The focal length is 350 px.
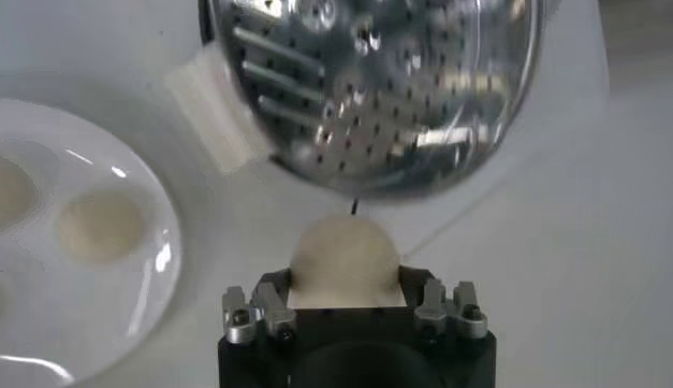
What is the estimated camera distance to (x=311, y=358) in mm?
134

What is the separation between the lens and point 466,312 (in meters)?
0.158

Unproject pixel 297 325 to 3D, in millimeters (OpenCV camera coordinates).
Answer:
(-17, 58, 156)

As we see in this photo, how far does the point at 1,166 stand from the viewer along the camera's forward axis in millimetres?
358

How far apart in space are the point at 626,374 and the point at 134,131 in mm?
1285

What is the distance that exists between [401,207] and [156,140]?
0.365 metres

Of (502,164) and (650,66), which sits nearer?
(502,164)

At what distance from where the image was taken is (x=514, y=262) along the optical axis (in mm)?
702

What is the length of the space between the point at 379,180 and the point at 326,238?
0.113 meters

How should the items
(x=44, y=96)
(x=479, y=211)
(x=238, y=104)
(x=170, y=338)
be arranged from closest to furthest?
(x=238, y=104), (x=44, y=96), (x=170, y=338), (x=479, y=211)

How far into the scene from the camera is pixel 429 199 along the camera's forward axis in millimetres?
591

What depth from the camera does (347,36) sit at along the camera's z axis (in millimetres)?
315

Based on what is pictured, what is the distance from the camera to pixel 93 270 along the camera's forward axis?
410 mm

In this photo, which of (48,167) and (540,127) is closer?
(48,167)

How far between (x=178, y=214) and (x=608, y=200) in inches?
34.03

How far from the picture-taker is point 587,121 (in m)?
0.712

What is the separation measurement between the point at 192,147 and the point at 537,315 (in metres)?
0.765

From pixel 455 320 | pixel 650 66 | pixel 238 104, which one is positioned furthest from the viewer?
pixel 650 66

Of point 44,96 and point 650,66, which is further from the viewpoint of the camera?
point 650,66

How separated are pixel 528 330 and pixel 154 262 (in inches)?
29.57

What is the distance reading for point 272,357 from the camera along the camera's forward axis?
0.137 meters

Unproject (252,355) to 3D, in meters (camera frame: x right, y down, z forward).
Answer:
(-0.033, 0.064, 0.139)

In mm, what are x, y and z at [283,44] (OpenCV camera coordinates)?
(-45, -126, 302)
